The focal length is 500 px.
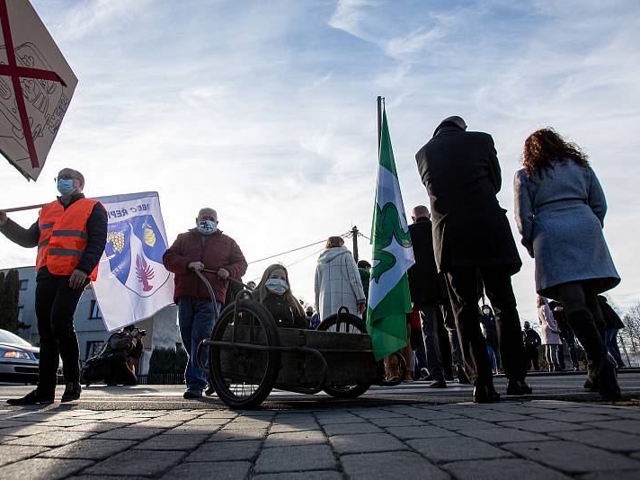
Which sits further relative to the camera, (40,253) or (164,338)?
(164,338)

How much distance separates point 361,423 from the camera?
8.18ft

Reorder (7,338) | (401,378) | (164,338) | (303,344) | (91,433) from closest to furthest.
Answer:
(91,433)
(303,344)
(401,378)
(7,338)
(164,338)

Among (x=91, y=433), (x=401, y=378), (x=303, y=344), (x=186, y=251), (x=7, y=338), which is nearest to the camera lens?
(x=91, y=433)

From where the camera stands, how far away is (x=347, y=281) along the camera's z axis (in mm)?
6587

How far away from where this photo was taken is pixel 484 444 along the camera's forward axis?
171 cm

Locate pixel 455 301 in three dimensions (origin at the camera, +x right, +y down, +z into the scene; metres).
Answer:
(0.99, 0.45, 3.71)

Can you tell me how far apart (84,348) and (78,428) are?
3980 cm

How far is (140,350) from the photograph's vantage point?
10.5 meters

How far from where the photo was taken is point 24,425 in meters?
2.60

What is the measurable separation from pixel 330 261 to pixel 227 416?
12.1 ft

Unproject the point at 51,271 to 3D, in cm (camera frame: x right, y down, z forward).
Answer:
(-239, 29, 441)

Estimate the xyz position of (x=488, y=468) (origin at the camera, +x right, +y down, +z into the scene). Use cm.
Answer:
(46, 62, 138)

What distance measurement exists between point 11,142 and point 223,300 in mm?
2908

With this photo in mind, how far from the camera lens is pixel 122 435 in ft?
7.45

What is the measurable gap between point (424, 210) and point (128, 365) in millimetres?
6794

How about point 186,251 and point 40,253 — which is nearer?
point 40,253

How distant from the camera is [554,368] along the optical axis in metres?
12.1

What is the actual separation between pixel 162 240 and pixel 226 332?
6.52 metres

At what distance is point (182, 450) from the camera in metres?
1.92

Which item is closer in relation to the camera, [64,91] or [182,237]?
[64,91]

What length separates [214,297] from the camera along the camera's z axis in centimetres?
531

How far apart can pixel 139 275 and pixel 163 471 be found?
8.16m
